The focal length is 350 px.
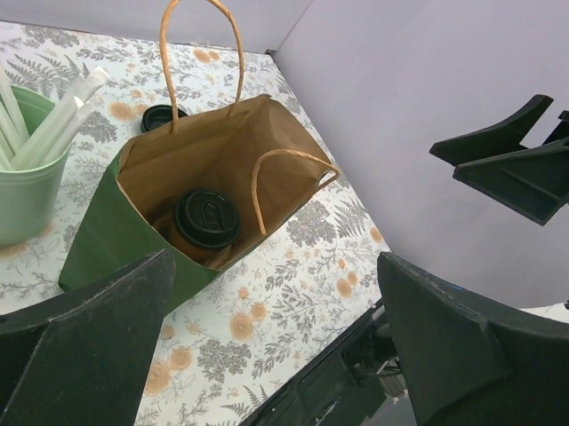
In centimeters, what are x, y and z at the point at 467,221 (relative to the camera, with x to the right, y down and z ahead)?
(43.2, 1.2, 78.9)

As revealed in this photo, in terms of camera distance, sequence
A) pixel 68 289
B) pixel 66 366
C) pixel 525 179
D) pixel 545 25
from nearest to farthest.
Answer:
pixel 66 366 → pixel 525 179 → pixel 68 289 → pixel 545 25

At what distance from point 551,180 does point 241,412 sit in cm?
45.0

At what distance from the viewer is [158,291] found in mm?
132

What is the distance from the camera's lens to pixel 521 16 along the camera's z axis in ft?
2.100

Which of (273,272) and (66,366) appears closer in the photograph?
(66,366)

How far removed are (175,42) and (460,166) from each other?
71.2cm

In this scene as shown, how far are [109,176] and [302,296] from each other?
1.511 feet

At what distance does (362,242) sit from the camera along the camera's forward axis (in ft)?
2.698

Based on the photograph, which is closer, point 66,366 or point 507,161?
point 66,366

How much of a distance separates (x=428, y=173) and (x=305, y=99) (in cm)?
40.2

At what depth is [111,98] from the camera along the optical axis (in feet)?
1.954

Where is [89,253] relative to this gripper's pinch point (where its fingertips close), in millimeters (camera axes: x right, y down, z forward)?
(-176, 17, 176)

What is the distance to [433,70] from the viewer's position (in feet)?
2.497

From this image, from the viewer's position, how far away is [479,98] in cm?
71.6

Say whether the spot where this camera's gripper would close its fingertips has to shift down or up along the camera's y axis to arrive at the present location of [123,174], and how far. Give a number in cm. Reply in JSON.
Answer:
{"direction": "up", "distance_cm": 5.2}

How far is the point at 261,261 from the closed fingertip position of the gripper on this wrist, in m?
0.477

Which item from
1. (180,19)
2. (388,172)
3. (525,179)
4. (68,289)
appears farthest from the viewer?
(388,172)

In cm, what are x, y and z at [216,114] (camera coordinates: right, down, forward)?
(-5.7, -9.4, 32.3)

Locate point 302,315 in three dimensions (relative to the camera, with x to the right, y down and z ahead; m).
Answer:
(0.044, 0.176, 0.617)

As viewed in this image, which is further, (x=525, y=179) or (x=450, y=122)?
(x=450, y=122)

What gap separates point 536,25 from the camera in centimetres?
62.9

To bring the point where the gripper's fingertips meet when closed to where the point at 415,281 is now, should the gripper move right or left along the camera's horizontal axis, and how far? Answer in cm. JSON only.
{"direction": "right", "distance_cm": 4.4}

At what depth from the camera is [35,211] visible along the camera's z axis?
0.378 metres

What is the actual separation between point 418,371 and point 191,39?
0.867 metres

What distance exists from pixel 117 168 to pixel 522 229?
78.7cm

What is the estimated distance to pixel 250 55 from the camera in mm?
920
